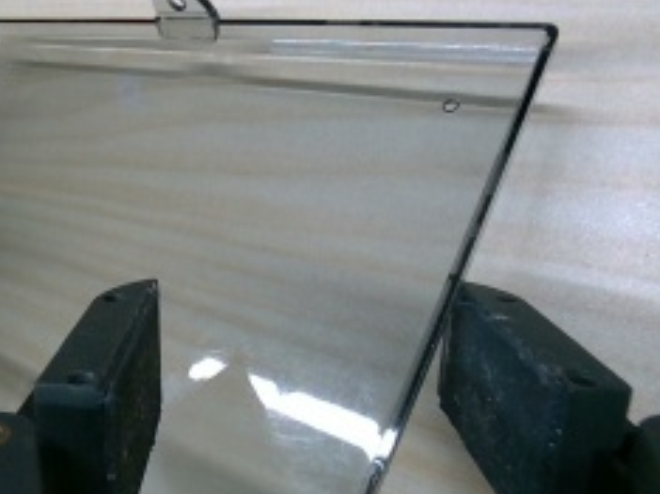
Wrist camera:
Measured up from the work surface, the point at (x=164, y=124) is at 0.0 cm.
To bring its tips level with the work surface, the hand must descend 2.3 cm.
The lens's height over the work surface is 12.4 cm.
